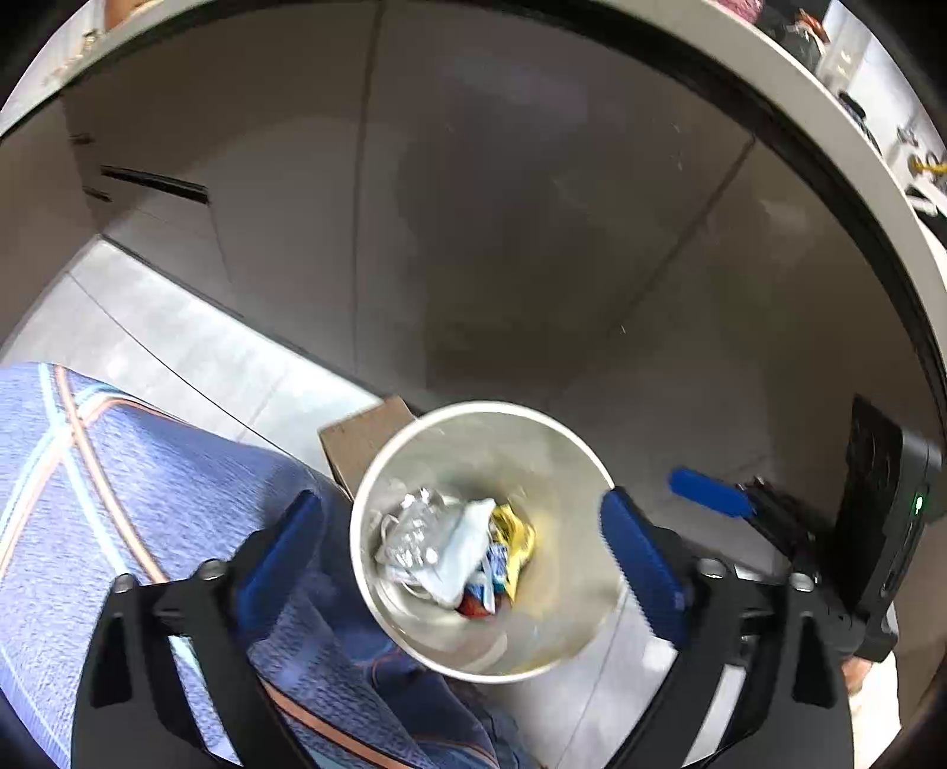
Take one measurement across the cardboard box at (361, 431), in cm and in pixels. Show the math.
Actual size ~ 12.5 cm
Edges: (332, 470), (387, 398)
Size in the image = sqrt((387 - 332)**2 + (470 - 398)**2) = 91 px
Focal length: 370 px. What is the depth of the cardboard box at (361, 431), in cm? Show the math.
Depth = focal length * actual size / size in the image = 370 * 12.5 / 91 = 50.8 cm
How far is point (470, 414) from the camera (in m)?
0.261
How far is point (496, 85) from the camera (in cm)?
22.1
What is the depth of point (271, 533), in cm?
8.2
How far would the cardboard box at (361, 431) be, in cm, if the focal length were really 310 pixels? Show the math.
Depth = focal length * actual size / size in the image = 310 * 12.5 / 91 = 42.6 cm
